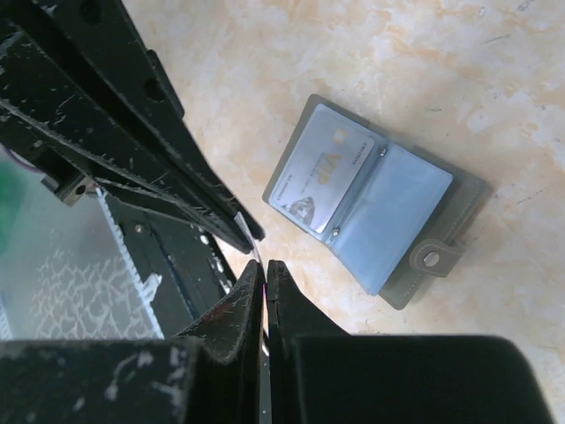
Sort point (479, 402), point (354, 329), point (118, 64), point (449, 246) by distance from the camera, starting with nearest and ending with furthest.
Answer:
point (479, 402) → point (118, 64) → point (449, 246) → point (354, 329)

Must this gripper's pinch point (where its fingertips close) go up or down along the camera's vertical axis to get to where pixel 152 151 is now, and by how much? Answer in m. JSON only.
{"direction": "up", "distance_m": 0.045}

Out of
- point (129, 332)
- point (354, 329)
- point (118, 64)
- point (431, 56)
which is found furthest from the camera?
point (129, 332)

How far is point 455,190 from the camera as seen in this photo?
0.244 meters

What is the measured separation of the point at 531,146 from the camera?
24.1 cm

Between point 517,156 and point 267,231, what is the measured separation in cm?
20.6

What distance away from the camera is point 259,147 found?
14.21 inches

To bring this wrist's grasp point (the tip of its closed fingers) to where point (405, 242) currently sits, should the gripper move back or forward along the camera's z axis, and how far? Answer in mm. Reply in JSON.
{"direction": "forward", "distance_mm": 99}

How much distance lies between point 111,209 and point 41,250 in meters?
0.198

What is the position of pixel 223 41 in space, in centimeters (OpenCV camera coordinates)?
(-6.0, -17.4, 38.8)

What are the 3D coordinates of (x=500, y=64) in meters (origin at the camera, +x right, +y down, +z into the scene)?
(0.144, -0.097, 0.251)

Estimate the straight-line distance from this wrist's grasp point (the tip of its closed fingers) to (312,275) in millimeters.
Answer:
186

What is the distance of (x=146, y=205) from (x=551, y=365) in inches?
10.19

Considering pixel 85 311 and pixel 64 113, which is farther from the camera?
pixel 85 311

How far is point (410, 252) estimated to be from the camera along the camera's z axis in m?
0.248

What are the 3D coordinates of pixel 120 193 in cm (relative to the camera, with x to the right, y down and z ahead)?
(-8.2, -1.0, 19.3)

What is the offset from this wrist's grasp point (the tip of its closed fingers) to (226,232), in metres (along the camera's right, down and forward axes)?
(-0.020, -0.012, 0.023)

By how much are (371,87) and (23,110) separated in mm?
245

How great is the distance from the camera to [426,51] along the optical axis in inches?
10.93

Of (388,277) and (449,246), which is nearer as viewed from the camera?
(449,246)

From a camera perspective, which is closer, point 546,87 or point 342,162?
point 546,87

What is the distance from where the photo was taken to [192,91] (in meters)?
0.411

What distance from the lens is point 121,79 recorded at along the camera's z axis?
136mm

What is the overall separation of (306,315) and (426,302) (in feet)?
0.703

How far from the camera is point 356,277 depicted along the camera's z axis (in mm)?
277

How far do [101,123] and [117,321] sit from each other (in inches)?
15.72

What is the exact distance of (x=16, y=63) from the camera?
0.369 ft
